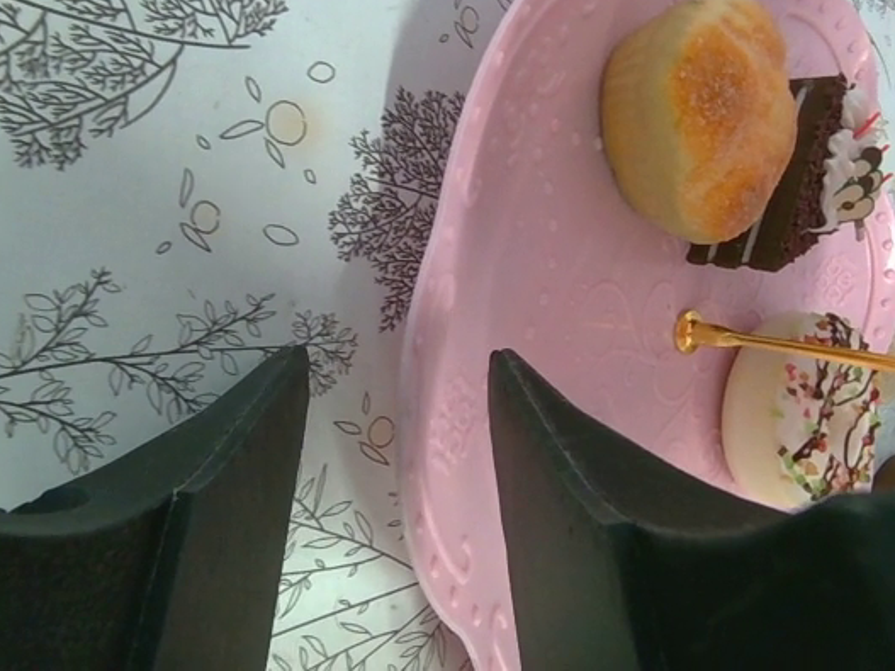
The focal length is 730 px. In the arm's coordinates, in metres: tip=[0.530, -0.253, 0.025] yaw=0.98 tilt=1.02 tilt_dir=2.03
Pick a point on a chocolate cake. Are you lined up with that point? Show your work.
Chocolate cake: pixel (833, 165)
Spot straight below the gripper: (399, 363)
Gap right in the image ≈ 0.149 m
Gap up in the image ≈ 0.048 m
Image right, in the arm's axes = (cos(yaw), sin(yaw)) = (cos(0.98), sin(0.98)) = (0.557, 0.830)
Image up, in the arm's axes = (-sin(yaw), cos(yaw)) = (-0.830, 0.557)
Move = gap right × image right + gap up × image up = 0.149 × (0.557, 0.830) + 0.048 × (-0.830, 0.557) = (0.043, 0.150) m
Goal = tip + move = (0.530, -0.253) + (0.043, 0.150) = (0.573, -0.103) m
Distance to move = √(0.043² + 0.150²) = 0.156 m
Lined up (within 0.02 m)? 0.156 ≥ 0.02, so no
